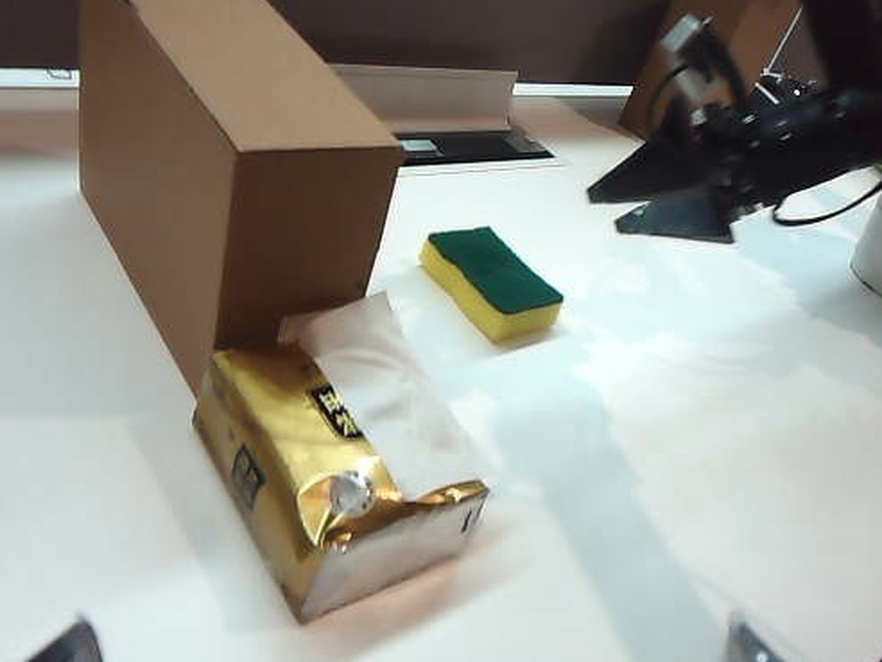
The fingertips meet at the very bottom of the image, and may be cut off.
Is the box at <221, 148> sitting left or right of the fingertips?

That's left.

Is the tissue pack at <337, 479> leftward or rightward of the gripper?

That's left.

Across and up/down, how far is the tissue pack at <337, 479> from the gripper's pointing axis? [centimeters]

The gripper should go 6.4 cm to the left and 17.0 cm down.

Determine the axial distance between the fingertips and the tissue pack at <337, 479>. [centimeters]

It's 23.6 cm.

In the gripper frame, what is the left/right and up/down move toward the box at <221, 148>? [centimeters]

The sideways and vertical offset from the gripper's axis to the box at <221, 148> is 11.8 cm to the left and 3.1 cm down.

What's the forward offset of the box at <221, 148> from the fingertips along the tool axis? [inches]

About 12.0 in, forward only.

